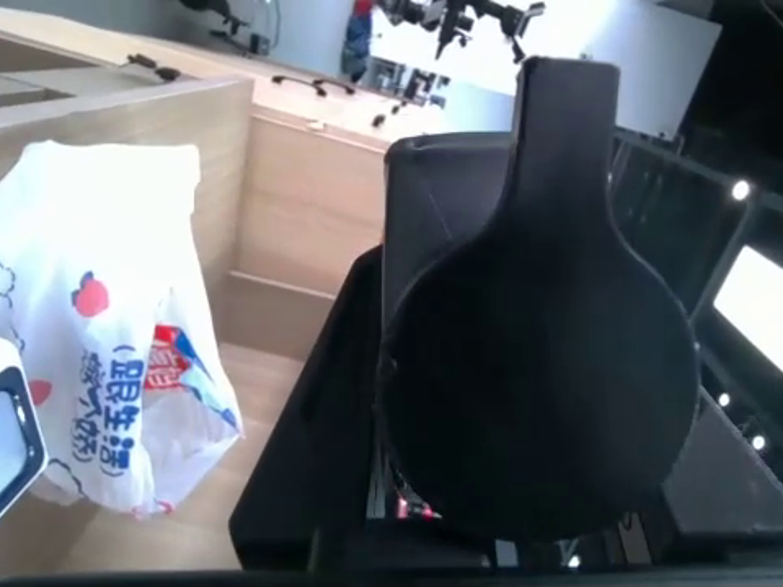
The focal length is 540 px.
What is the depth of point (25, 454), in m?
0.35
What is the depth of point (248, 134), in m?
0.84
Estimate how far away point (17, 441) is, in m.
0.34
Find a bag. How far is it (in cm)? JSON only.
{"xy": [79, 268], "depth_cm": 35.3}
